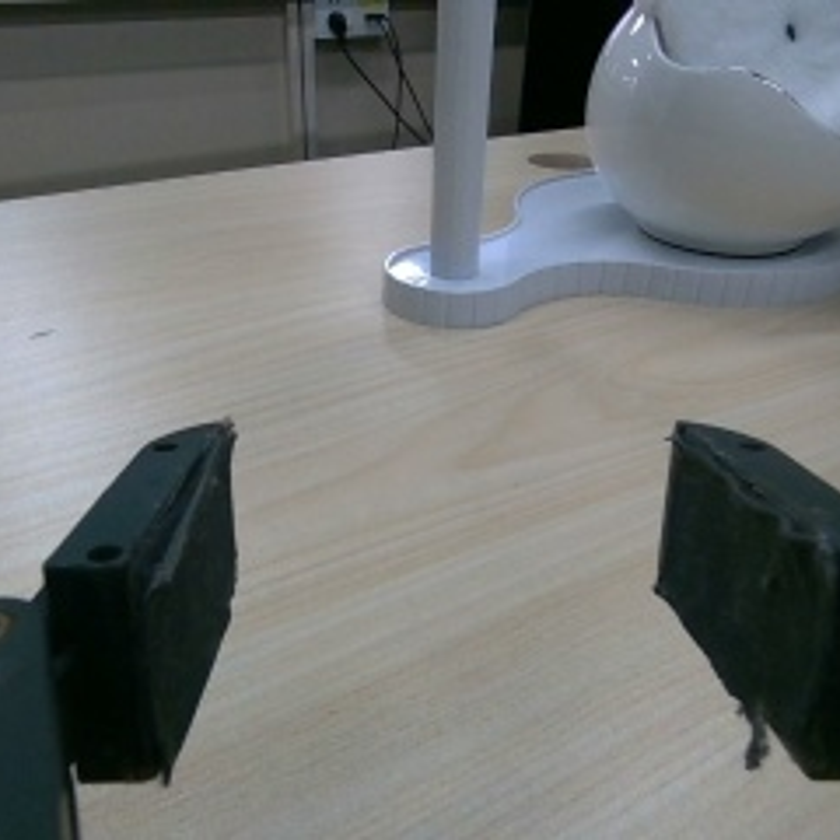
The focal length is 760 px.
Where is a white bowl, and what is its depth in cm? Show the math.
Location: (736, 180)
Endpoints: (689, 248), (766, 83)
Span in pixels = sqrt((766 - 689)^2 + (248 - 83)^2) = 182 px
Actual span ≈ 7.1 cm
Depth = focal length * actual span / span in pixels = 760 * 7.1 / 182 = 29.6 cm
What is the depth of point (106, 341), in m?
0.284
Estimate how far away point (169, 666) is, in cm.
7.4
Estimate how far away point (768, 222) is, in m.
0.307
